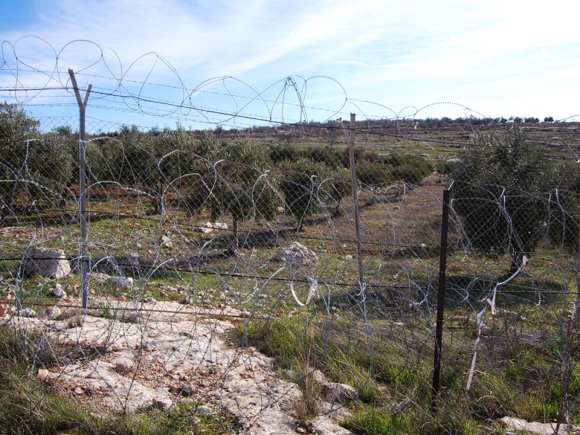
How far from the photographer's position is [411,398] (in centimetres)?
342

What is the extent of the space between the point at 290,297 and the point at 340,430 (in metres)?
4.04

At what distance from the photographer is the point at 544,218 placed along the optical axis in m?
9.66

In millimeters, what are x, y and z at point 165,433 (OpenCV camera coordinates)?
(-788, 1364, 3039)

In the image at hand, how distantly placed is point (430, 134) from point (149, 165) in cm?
919

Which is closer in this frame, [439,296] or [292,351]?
[439,296]

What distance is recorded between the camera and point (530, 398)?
3549mm

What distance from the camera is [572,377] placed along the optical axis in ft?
13.4

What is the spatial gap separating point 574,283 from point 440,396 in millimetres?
6774

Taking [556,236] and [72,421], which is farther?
[556,236]

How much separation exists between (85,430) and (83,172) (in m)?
2.68

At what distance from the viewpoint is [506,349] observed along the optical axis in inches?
166

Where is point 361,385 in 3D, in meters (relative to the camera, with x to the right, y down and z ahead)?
(0.57, 1.33, 3.82)

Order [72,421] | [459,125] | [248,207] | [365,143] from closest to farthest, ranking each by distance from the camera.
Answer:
[72,421]
[459,125]
[365,143]
[248,207]

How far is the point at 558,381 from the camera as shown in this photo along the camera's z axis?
390 centimetres

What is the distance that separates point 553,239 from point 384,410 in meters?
8.25

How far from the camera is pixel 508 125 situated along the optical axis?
9.21 metres

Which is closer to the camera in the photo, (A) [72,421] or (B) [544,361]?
(A) [72,421]

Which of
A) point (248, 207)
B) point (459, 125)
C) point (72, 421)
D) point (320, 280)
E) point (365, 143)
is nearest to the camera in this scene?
point (72, 421)

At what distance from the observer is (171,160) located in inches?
505

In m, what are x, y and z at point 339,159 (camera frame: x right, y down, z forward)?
(1.63, -1.92, 15.92)

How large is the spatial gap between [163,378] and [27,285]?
4.20 m

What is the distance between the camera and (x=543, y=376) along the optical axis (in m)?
3.98
